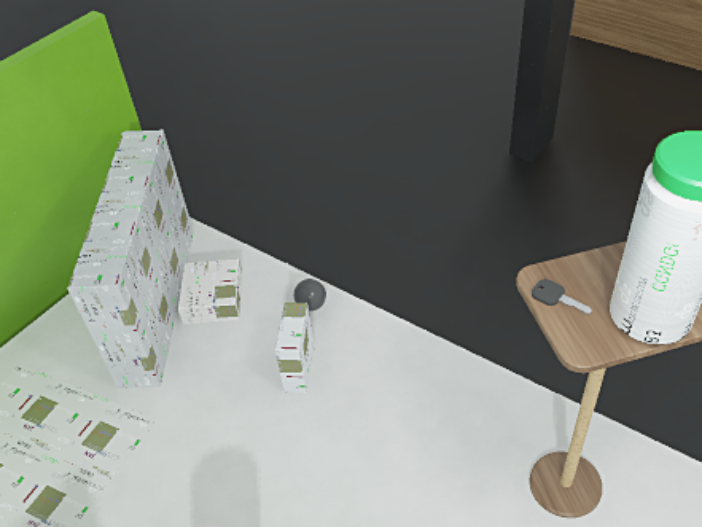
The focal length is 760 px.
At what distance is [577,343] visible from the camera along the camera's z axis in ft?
1.830

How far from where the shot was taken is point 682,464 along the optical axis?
31.76 inches

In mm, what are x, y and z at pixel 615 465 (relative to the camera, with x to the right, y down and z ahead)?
(289, 221, 812)

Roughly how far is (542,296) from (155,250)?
524 millimetres

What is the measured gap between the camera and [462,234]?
235.4 cm

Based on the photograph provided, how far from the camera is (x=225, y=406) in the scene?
905 mm

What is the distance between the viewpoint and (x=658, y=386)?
1.908 meters

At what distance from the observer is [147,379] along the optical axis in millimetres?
922

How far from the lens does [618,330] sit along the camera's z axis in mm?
563

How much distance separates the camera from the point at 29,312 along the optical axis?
3.465 ft

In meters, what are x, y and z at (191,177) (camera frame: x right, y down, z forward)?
(-0.540, -0.292, 2.644)

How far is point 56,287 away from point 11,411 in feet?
0.695

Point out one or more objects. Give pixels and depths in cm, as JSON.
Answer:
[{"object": "key", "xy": [556, 296], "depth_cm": 58.7}, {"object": "ball", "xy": [311, 293], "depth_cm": 97.2}, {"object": "box", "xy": [295, 347], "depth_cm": 85.4}]
